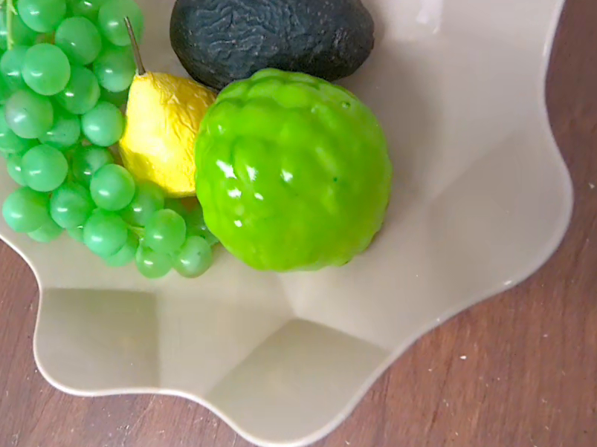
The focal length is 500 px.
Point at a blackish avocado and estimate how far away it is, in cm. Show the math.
Position in the image: (260, 11)
Edge pixels: (170, 27), (368, 12)
Apparent size = √((368 - 170)² + (27 - 12)²) = 199 px
Real size ≈ 8.5 cm
Distance from the camera = focal length × real size / apparent size = 500 × 8.5 / 199 = 21.4 cm
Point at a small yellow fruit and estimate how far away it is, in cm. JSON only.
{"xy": [171, 101], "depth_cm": 21.0}
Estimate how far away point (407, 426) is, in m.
0.208
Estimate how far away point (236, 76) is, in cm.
21.4
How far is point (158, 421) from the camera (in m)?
0.249
